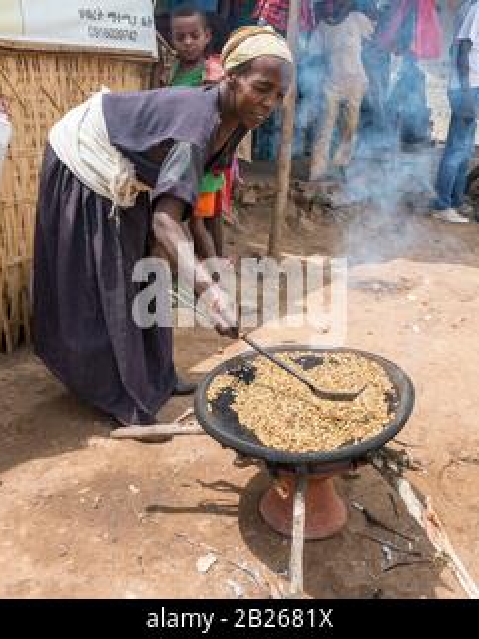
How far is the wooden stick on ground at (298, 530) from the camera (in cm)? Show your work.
Endpoints: (298, 479), (296, 597)
Real span ≈ 36.0 cm
Span in the image = sqrt((298 - 296)^2 + (597 - 479)^2) = 118 px
Focal length ≈ 640 px
Distance = focal length * real span / span in the image = 640 * 36.0 / 118 = 195.3 cm
